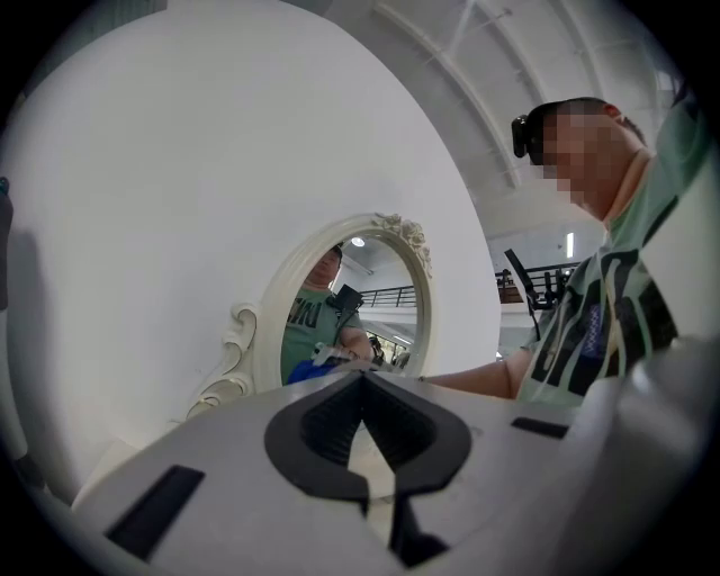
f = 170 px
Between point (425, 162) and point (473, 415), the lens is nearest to point (473, 415).
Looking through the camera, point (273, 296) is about twenty-nine centimetres away.
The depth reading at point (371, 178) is forty-eight centimetres.
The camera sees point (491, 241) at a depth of four hundred thirty centimetres.
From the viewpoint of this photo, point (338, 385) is nine centimetres away.
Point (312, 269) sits thirty-four centimetres from the camera.
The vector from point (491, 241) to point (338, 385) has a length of five hundred ninety-seven centimetres.
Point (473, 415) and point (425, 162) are one hundred eight centimetres apart.
